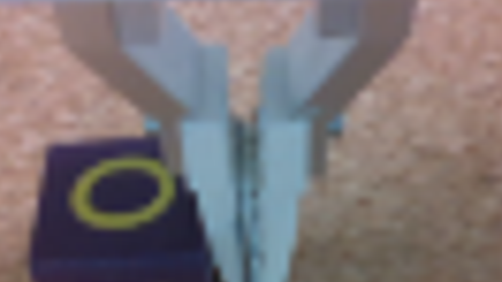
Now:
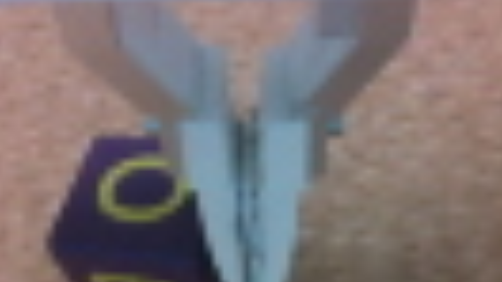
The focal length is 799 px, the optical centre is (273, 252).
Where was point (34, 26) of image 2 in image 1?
out of view
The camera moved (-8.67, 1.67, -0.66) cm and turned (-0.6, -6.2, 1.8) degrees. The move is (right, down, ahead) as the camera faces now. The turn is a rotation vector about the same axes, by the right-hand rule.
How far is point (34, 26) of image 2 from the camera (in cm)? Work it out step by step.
In image 1: out of view, so can't triangulate
Depth ≈ 27.9 cm
